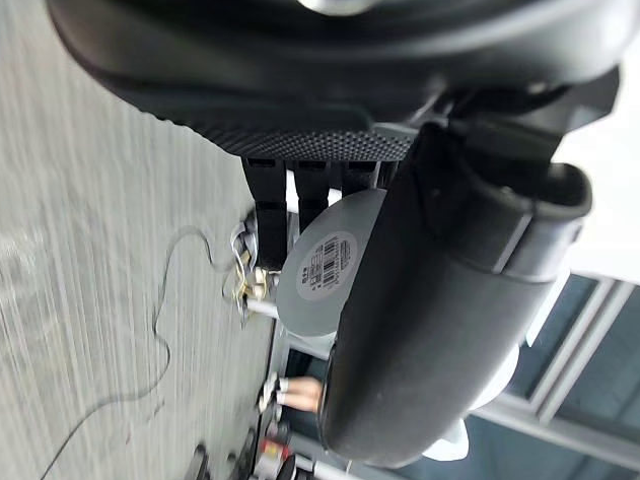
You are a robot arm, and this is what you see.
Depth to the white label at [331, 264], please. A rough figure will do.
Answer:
12cm
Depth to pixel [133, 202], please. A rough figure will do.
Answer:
96cm
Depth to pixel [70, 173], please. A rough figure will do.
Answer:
77cm
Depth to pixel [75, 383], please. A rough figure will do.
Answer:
91cm
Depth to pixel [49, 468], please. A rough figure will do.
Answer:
87cm
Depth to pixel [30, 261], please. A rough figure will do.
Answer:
73cm
